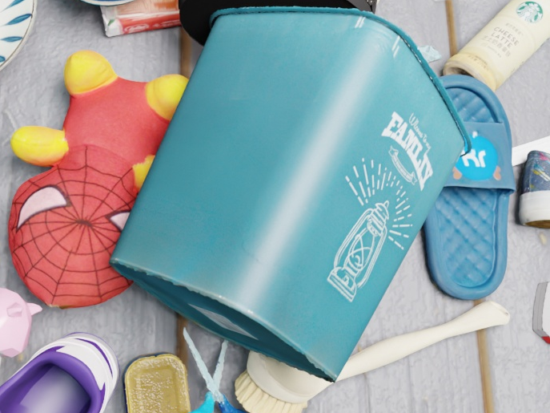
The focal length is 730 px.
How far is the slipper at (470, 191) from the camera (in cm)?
69.1
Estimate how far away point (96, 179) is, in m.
0.573
